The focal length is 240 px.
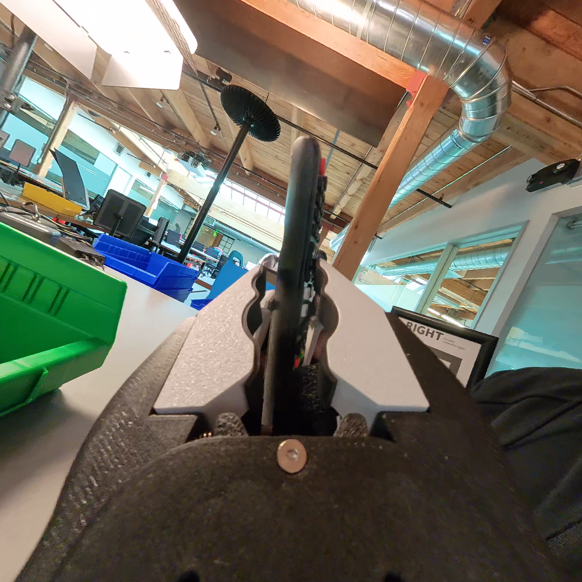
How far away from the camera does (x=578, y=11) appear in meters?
1.555

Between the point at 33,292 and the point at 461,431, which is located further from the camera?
the point at 33,292

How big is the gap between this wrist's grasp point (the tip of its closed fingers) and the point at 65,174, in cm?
311.1

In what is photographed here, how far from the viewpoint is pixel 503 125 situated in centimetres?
187.0

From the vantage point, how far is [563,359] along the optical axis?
1.556 metres

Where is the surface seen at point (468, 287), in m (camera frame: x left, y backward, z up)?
(-2.653, -3.656, 0.052)

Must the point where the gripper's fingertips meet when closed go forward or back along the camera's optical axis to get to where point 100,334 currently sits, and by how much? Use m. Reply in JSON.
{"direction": "forward", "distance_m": 0.062}

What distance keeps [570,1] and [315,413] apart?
2.925 meters

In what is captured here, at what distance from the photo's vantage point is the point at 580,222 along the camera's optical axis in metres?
1.771

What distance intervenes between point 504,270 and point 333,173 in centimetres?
348.1

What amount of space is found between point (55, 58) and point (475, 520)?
797.5 cm

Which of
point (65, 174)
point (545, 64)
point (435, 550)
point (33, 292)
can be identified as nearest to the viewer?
point (435, 550)

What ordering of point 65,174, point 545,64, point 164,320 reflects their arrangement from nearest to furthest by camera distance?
point 164,320, point 545,64, point 65,174

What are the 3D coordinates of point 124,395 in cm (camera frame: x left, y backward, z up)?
(4.5, -6.7, -2.8)

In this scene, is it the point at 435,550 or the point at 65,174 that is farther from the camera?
the point at 65,174

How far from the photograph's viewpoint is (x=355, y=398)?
6.6 cm

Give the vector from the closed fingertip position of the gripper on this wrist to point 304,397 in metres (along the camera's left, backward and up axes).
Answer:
(-0.007, 0.018, -0.075)

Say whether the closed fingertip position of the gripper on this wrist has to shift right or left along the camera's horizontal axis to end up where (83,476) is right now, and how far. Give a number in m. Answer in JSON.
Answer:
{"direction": "left", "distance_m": 0.044}

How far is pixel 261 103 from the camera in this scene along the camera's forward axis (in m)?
1.399

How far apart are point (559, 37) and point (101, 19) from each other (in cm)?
281.3

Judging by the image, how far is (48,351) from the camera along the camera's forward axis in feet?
0.557

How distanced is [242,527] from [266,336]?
0.383ft

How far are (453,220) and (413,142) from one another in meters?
1.795

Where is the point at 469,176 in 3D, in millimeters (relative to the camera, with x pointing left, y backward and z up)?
(-2247, -3080, 1440)

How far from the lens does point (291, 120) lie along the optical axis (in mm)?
3638

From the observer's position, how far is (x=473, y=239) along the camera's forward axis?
2.657m
